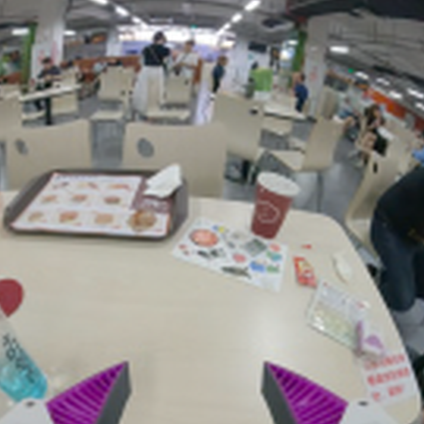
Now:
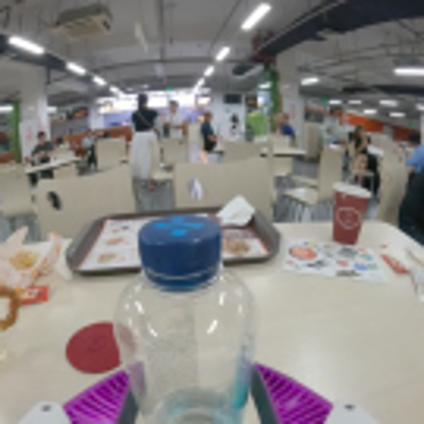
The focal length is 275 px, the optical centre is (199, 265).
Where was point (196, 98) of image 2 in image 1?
[220, 40]
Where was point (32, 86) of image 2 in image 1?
[51, 12]
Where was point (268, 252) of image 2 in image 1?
[166, 233]
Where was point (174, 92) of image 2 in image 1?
[198, 30]
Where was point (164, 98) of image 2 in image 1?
[187, 35]
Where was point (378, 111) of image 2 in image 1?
[404, 97]
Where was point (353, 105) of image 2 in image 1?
[380, 83]
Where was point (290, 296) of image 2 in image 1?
[158, 284]
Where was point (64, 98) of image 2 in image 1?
[84, 23]
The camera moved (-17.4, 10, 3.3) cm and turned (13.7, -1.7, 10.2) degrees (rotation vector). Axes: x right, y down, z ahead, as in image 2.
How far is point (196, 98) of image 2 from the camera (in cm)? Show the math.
Same point in image 1: (220, 40)
Lens distortion: too large to triangulate
Estimated depth ≈ 669.9 cm
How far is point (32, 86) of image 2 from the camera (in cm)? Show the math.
Same point in image 1: (51, 12)
Lens distortion: too large to triangulate
Estimated depth ≈ 448.5 cm
